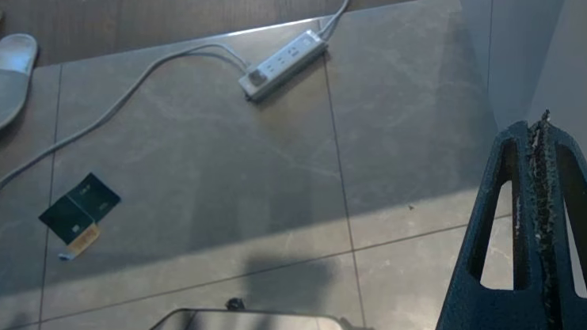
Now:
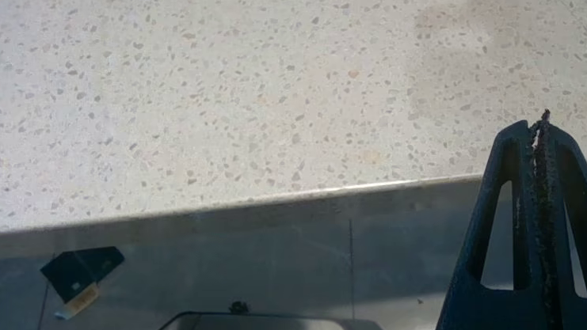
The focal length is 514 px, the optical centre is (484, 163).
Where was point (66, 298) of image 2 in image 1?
[67, 240]
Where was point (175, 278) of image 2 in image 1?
[173, 212]
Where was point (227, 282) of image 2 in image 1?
[224, 210]
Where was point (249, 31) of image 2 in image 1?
out of view
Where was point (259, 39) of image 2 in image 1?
out of view
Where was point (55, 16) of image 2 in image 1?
out of view
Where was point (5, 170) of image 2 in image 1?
out of view
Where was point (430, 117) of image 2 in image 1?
out of view
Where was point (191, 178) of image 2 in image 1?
out of view
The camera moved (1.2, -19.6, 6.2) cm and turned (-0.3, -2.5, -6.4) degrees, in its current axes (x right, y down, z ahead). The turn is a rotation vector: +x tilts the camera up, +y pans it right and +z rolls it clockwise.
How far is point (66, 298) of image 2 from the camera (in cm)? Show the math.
In image 1: (67, 240)
Lens distortion: too large to triangulate
Depth by eye: about 94.1 cm
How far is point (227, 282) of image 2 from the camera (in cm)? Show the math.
In image 1: (224, 210)
Lens distortion: small
Without the rotation = (224, 210) rotated by (0.3, 2.5, 6.4) degrees = (248, 179)
Disparity in y = 179 - 282 = -103 px
Pixels from centre = 179 - 163 = 16 px
Depth = (focal length * move down - pixels from centre * move ahead) / disparity = (514 * (-19.6) - 16 * 6.2) / (-103) = (-10074.4 - 99.2) / (-103) = -10173.6 / (-103) = 98.8 cm
